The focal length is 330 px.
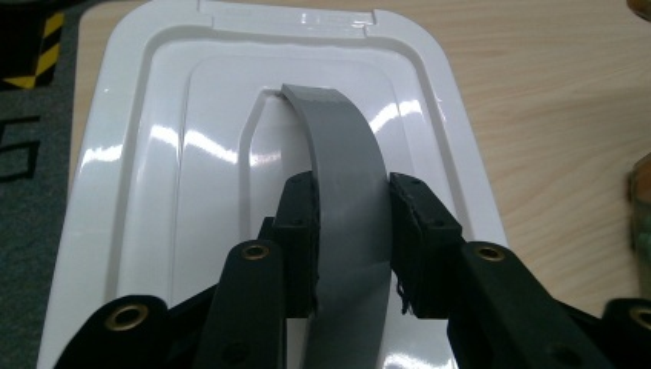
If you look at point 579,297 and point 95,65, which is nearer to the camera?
point 579,297

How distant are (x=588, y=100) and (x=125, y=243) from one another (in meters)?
0.34

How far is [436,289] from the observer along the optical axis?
2.91 inches

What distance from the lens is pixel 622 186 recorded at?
0.23m

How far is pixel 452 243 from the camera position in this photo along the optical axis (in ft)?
0.24

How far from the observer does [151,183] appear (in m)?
0.11

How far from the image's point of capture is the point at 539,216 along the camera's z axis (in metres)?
0.22

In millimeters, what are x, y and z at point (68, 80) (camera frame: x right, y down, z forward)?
(-784, -317, 1006)

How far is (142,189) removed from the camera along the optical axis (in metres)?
0.11

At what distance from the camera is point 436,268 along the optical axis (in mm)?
73

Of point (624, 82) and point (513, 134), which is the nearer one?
point (513, 134)

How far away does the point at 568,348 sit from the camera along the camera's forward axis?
4.7 cm

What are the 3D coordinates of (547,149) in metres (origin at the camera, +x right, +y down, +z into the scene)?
(0.164, -0.026, 0.244)

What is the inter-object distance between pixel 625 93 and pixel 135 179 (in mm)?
372

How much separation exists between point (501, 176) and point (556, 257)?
0.06m

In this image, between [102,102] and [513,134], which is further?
[513,134]

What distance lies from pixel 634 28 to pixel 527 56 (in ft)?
0.47
